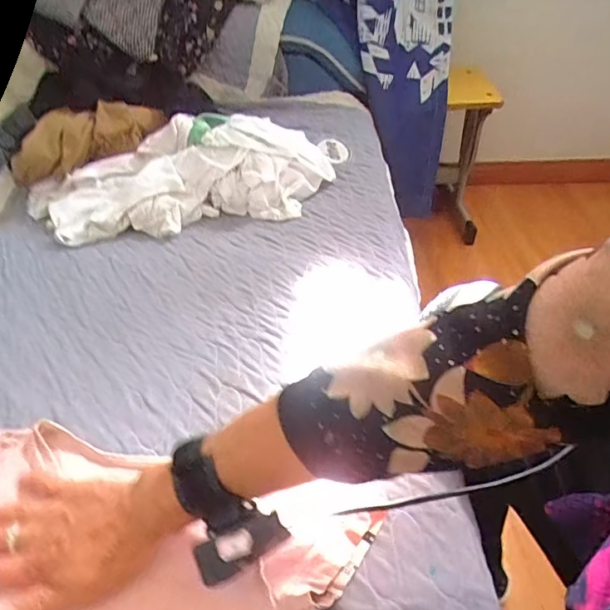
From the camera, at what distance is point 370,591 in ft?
1.265

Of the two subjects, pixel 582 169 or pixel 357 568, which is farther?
pixel 582 169

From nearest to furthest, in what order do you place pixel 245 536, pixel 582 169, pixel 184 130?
pixel 245 536 → pixel 184 130 → pixel 582 169

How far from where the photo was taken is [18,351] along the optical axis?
0.589 meters

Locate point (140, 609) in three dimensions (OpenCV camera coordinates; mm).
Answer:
(-122, 226, 378)

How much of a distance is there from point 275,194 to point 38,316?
1.231ft

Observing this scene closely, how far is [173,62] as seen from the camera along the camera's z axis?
1021 mm

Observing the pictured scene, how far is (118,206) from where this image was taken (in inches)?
29.67

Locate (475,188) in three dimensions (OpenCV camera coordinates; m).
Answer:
(0.507, -0.347, 1.513)

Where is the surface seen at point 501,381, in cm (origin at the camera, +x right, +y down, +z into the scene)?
(10.1, 3.9, 26.2)

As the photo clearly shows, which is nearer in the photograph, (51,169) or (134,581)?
(134,581)

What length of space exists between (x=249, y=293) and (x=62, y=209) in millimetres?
358

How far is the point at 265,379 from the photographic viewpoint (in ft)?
1.786

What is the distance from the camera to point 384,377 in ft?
0.995

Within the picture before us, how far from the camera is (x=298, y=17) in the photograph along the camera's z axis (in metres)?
1.057

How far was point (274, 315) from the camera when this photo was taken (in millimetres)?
621

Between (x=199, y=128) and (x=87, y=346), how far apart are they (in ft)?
1.320

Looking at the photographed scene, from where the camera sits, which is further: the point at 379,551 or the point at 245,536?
the point at 379,551

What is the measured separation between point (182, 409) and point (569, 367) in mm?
381

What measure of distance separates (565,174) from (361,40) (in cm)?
80.0

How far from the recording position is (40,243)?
747mm

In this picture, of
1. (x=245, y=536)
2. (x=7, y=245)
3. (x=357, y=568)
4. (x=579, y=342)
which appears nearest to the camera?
(x=579, y=342)

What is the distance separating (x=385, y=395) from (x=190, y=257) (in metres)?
0.480
